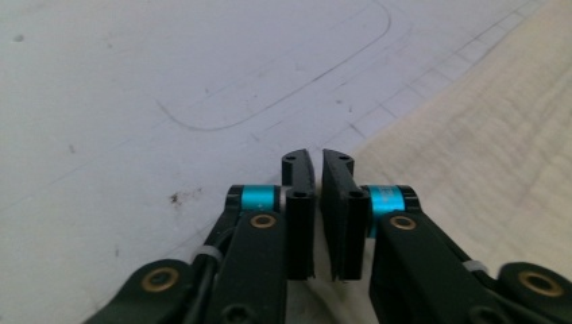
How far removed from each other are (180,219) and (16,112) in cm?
10.9

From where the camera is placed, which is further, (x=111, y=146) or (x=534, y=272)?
(x=111, y=146)

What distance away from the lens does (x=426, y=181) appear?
0.391 ft

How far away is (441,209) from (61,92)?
19.0cm

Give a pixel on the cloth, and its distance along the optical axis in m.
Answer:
(486, 135), 0.130 m

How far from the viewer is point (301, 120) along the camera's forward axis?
0.137m

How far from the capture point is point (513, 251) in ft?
0.341

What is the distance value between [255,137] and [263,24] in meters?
0.083

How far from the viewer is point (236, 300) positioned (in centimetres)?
4.9

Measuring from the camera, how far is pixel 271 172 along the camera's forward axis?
0.124 metres

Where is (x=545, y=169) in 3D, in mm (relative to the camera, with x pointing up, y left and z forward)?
(-3, -108, 121)

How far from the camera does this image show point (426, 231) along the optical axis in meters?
0.067

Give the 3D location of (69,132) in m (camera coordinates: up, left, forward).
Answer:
(0.014, 0.103, 0.137)

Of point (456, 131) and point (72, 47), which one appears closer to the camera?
point (456, 131)

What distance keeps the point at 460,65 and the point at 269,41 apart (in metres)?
0.104

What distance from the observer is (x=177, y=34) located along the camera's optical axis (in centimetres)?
17.3

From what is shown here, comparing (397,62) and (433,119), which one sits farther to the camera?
(397,62)

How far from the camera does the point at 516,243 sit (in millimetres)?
105
